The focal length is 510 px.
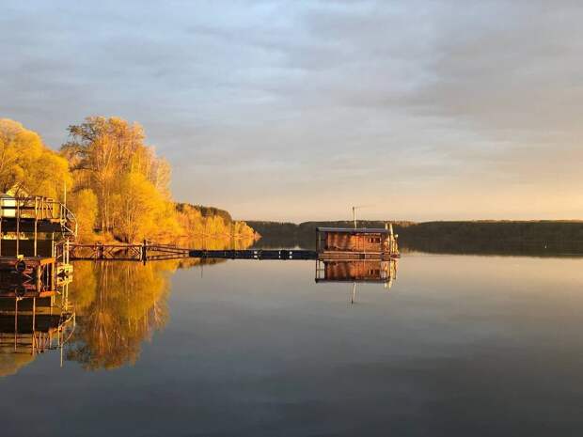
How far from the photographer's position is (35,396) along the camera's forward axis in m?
14.8

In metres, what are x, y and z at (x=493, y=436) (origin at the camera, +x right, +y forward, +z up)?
(4.83, 12.34, -5.23)

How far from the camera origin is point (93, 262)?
2291 inches

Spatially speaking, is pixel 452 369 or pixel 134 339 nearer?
pixel 452 369

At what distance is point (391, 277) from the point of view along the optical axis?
4941cm

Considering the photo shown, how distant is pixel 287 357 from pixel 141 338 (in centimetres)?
673

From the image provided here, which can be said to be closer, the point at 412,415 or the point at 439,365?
the point at 412,415

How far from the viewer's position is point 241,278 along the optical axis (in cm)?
4903

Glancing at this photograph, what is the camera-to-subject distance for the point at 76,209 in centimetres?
6988

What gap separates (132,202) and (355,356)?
62385mm

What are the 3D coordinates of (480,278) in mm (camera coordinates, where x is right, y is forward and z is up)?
(18581, 50750, -5931)

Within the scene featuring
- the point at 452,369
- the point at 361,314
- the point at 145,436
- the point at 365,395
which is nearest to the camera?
the point at 145,436

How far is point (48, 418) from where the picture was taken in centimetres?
1320

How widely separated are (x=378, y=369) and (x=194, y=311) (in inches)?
583

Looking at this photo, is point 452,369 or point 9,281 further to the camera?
point 9,281

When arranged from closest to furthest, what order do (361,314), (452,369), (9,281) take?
(452,369)
(361,314)
(9,281)

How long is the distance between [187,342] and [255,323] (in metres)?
5.33

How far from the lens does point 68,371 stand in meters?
17.1

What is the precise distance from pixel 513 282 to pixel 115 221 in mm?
56768

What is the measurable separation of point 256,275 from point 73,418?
38.7 m

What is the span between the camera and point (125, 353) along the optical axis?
1950 centimetres

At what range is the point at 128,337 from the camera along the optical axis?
72.1 feet

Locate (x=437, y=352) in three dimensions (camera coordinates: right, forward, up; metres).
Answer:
(5.83, 20.53, -5.36)
